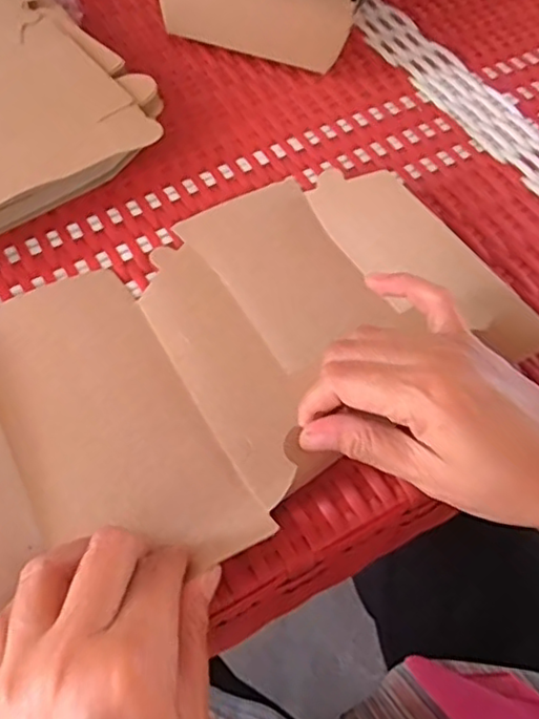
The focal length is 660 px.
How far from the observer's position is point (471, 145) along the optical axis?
0.44 m

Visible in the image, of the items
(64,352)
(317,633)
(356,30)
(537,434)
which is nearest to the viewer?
(537,434)

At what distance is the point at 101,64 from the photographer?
0.41 metres

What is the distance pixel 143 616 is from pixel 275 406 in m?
0.14

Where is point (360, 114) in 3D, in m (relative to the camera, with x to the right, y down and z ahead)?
(0.061, -0.168, 0.450)

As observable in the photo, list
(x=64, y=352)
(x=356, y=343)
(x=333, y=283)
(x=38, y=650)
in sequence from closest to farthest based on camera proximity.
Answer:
(x=38, y=650), (x=356, y=343), (x=64, y=352), (x=333, y=283)

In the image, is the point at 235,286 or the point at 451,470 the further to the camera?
the point at 235,286

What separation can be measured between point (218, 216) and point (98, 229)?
0.238 feet

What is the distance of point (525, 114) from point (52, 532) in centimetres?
40.3

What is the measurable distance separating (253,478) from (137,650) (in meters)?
0.11

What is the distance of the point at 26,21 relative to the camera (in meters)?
0.42

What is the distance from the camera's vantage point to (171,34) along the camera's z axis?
0.47 meters

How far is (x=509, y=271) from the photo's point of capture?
386mm

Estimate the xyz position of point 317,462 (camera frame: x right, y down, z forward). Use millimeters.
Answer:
(20, 44, 295)

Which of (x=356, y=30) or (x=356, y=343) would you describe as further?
(x=356, y=30)

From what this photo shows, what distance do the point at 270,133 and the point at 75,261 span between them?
159mm

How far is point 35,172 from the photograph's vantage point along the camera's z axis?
0.36 m

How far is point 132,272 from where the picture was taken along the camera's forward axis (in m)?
0.37

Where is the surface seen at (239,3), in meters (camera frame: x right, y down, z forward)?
(-0.021, -0.238, 0.427)

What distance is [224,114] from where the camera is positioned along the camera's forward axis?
0.44 metres

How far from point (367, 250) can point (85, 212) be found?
0.559 feet

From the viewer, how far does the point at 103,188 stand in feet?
1.32

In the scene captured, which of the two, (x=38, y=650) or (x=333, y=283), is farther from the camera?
(x=333, y=283)
